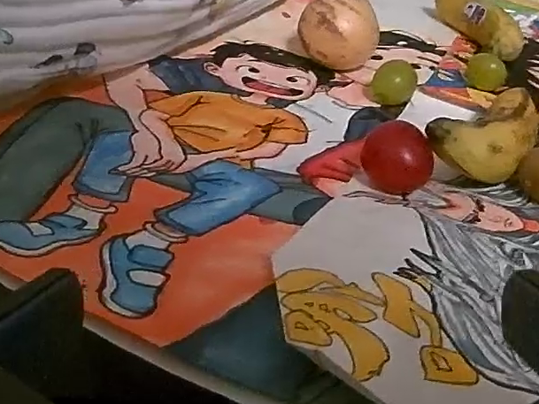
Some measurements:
Splitting the image down the middle and listing items per half, on which half's list, right or left, does the glossy red tomato at pixel x=396, y=156 appear?
A. right B. left
Answer: A.
Suppose two grippers wait at opposite side edges of the image. Which one, right or left, has the shorter reach to the glossy red tomato at pixel x=396, y=156?
A. right B. left
Answer: A.
Would cropping away the right half of the photo leave the yellow banana at pixel x=465, y=11 in it?
A. no B. yes
Answer: A.
